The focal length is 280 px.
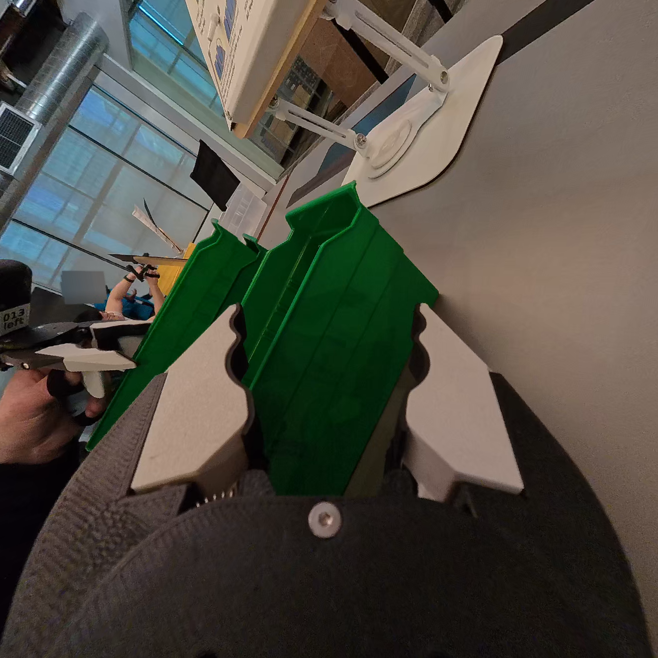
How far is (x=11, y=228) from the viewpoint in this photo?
12.367 feet

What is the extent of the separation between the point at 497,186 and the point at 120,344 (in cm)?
44.6

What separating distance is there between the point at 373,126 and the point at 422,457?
0.535m

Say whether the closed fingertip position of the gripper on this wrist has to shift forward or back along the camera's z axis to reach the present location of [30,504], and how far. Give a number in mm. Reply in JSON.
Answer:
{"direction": "forward", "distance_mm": 155}

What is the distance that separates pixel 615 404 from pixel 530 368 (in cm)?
3.3

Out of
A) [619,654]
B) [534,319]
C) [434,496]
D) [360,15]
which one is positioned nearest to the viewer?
[619,654]

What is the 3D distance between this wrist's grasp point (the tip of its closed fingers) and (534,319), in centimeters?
10.8

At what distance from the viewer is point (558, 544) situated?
0.164 ft

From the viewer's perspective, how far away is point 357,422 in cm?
18.1

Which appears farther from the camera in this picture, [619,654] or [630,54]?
[630,54]

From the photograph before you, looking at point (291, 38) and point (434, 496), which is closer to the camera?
point (434, 496)

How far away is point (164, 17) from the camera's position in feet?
14.218

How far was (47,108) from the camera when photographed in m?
3.270

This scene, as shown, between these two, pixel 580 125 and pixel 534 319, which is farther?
pixel 580 125

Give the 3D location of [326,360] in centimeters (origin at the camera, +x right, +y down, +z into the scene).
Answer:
(-0.1, 1.8, 15.4)

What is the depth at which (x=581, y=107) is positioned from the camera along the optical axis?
17.3cm

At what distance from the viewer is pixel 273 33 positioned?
0.724 feet

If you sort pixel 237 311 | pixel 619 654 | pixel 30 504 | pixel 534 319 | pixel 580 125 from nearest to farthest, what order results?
pixel 619 654 → pixel 237 311 → pixel 534 319 → pixel 580 125 → pixel 30 504

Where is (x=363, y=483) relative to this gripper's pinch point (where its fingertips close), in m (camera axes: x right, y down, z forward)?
(0.023, 0.119, 0.034)

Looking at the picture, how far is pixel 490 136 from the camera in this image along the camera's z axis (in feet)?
0.745

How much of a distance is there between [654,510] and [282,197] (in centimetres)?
87.3

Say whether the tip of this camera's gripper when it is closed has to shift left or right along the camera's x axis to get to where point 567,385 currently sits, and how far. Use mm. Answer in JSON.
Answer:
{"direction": "right", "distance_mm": 106}

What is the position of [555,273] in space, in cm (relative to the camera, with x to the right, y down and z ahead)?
(12.0, -3.0, 14.6)

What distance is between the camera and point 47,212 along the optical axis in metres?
3.935

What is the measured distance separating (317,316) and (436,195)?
0.188 metres

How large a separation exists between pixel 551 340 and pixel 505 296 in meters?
0.037

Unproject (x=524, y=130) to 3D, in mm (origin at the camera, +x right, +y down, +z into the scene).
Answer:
(142, -144, 201)
